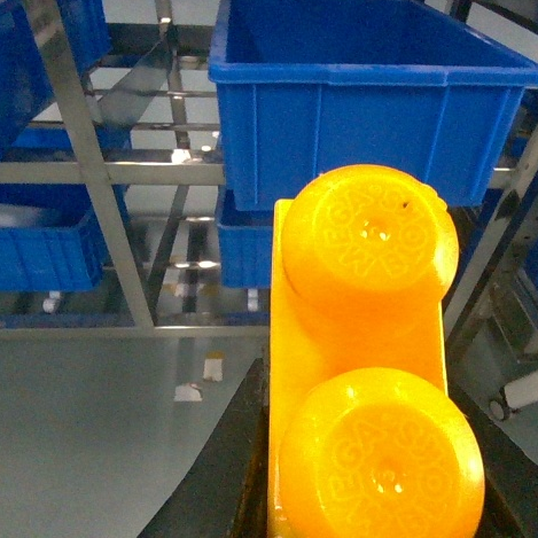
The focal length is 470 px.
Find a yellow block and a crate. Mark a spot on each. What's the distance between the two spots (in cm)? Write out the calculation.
Yellow block: pixel (374, 454), depth: about 6.3 cm
Crate: pixel (330, 79), depth: about 46.6 cm
Difference across the image: about 22.2 cm
Depth difference = 46.6 - 6.3 = 40.3 cm
Straight-line distance = sqrt(difference across the image^2 + depth difference^2) = sqrt(22.2^2 + 40.3^2) = 46.0 cm
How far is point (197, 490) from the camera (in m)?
0.062
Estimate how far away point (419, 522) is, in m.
0.061
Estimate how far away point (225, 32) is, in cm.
56.8
